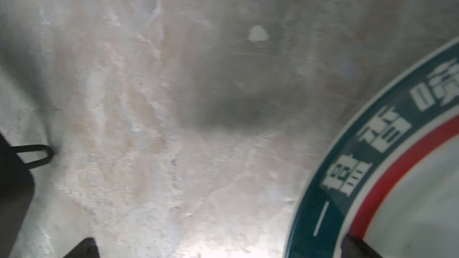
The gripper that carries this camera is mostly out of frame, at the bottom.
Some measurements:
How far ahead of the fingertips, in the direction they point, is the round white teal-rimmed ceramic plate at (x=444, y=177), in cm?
0.7 centimeters
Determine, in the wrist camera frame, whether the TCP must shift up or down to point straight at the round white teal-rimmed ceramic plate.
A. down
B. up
B. up
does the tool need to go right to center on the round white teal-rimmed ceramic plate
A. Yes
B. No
A. Yes
